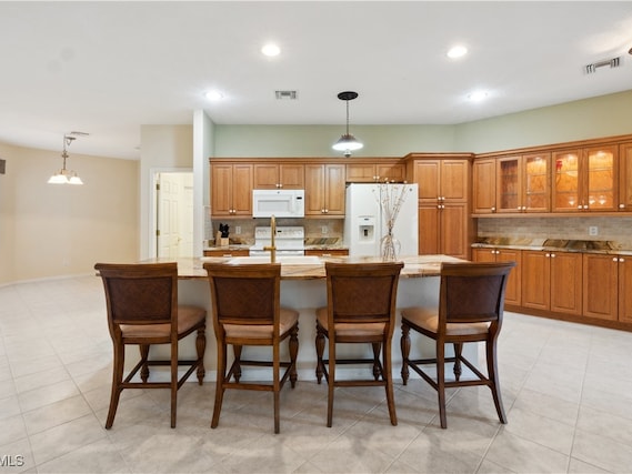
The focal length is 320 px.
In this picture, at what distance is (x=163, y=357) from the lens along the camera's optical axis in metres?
2.31

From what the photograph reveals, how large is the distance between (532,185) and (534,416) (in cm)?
321

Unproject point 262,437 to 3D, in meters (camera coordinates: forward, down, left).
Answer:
(1.76, 1.12, 0.30)

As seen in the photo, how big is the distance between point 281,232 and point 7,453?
3665 millimetres

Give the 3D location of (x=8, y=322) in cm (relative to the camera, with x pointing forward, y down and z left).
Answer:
(370, 104, 375)

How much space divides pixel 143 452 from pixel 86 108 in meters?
4.34

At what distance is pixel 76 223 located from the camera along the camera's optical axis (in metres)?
6.56

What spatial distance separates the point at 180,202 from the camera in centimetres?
548

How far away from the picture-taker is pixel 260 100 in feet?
12.9

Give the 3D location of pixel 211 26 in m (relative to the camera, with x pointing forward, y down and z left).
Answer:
(2.46, -1.66, 0.83)

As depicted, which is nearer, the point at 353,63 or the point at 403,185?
the point at 353,63

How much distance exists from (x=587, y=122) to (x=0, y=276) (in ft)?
31.4

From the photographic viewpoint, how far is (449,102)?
4132 millimetres

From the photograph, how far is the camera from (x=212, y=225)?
4788mm

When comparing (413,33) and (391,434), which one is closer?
(391,434)

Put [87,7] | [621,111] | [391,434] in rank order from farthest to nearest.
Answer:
[621,111] > [87,7] > [391,434]

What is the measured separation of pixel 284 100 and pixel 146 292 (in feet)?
9.97

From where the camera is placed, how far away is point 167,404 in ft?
6.73

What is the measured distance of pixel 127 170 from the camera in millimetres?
7136

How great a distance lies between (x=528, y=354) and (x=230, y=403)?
2673 mm

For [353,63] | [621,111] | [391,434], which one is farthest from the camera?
[621,111]

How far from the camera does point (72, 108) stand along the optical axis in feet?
13.3
